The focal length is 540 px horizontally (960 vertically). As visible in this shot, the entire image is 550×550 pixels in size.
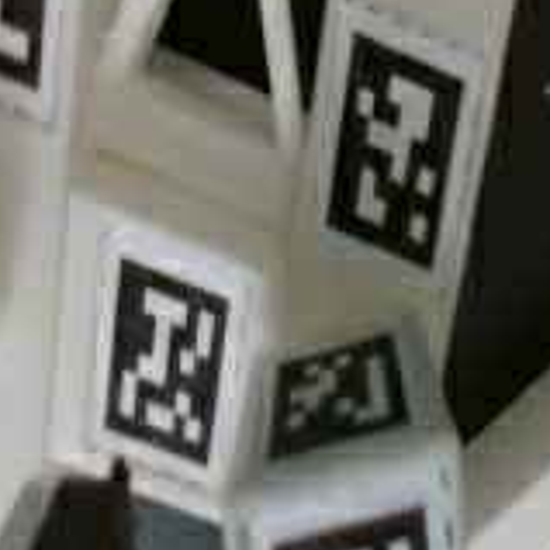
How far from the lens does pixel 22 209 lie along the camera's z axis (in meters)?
0.099

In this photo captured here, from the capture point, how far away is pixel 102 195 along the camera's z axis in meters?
0.099

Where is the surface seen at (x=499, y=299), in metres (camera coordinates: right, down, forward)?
(0.084, 0.005, 0.199)

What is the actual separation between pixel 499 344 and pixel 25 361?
0.163 metres

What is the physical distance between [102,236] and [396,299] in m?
0.052

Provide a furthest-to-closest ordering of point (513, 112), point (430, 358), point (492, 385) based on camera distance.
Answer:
point (492, 385), point (513, 112), point (430, 358)

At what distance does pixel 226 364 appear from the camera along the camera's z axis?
10.2 centimetres

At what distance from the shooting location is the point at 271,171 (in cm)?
10.2

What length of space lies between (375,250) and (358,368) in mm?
16

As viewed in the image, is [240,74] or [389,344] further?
[240,74]

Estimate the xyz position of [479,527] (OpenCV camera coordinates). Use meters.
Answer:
(0.071, 0.049, 0.187)

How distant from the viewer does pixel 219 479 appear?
4.15 inches

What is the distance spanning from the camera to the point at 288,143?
10.1cm

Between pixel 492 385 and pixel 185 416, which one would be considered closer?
pixel 185 416

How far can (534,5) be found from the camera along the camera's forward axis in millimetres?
179

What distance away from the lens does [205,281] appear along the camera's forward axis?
9.9cm

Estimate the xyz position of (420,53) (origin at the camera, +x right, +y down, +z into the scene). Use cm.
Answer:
(2.4, -2.1, 8.9)

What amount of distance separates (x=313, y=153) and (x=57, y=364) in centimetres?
5.1

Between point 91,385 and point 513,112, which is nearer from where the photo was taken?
point 91,385

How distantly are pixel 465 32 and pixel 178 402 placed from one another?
0.063 meters

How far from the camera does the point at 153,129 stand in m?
0.103

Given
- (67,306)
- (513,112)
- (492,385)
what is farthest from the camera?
(492,385)
